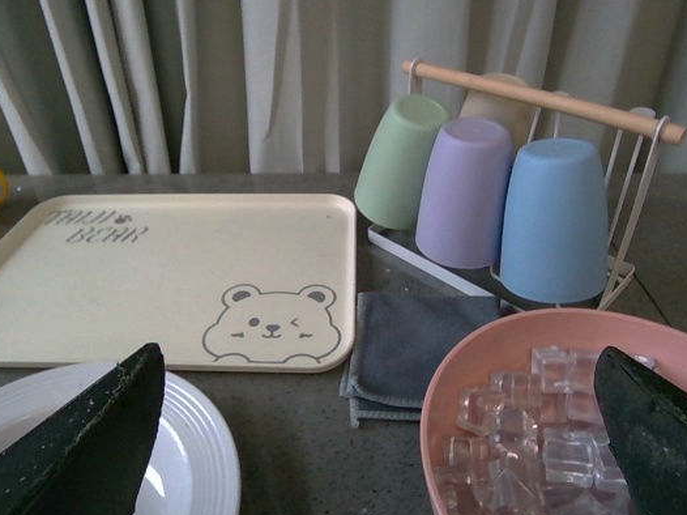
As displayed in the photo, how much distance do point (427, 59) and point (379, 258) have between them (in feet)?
0.763

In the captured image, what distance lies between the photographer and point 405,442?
349 millimetres

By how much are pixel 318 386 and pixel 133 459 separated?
0.310 m

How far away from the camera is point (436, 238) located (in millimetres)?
417

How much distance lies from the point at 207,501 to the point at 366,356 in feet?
0.513

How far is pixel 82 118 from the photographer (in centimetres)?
64.3

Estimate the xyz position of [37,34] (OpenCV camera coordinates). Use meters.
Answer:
(-0.365, -0.265, 0.603)

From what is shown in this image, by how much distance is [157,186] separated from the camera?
0.668 m

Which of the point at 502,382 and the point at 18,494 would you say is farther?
the point at 502,382

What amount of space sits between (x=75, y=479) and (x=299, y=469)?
0.926ft

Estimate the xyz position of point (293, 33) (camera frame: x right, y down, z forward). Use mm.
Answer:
(-56, -248, 567)

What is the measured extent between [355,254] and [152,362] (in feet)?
1.450

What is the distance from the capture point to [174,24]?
1.905 ft

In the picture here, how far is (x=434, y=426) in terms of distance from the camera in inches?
10.52

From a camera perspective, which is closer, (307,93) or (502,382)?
(502,382)

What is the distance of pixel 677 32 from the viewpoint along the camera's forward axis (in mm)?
611

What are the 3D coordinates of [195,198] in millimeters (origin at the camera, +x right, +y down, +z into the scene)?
(-177, -71, 618)

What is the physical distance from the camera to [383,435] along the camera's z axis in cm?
35.4

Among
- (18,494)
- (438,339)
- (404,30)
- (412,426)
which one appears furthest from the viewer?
(404,30)

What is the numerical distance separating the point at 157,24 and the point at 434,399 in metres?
0.531

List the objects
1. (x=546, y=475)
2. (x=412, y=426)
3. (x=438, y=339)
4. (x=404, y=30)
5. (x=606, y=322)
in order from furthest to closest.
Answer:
(x=404, y=30), (x=438, y=339), (x=412, y=426), (x=606, y=322), (x=546, y=475)

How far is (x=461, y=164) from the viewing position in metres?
0.376
